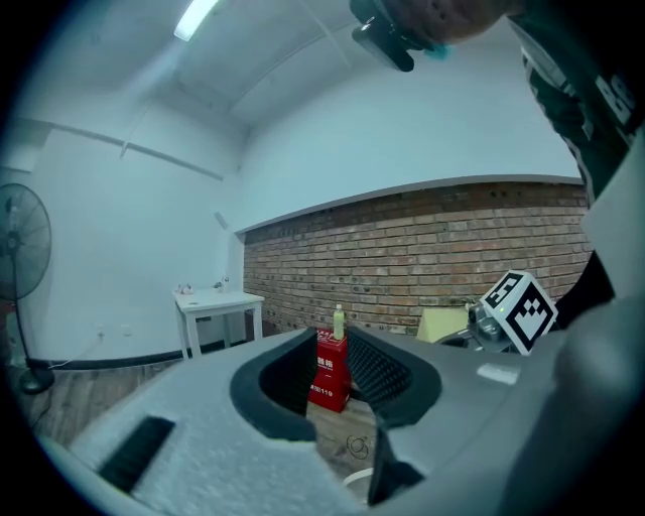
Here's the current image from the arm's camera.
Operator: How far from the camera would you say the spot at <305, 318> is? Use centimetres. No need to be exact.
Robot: 114
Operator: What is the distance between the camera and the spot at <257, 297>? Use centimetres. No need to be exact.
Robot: 112
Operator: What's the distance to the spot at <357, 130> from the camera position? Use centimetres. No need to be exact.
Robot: 88
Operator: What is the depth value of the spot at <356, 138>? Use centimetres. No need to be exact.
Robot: 88
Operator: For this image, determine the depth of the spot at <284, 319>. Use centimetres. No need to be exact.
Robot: 126
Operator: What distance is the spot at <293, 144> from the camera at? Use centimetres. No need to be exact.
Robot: 120
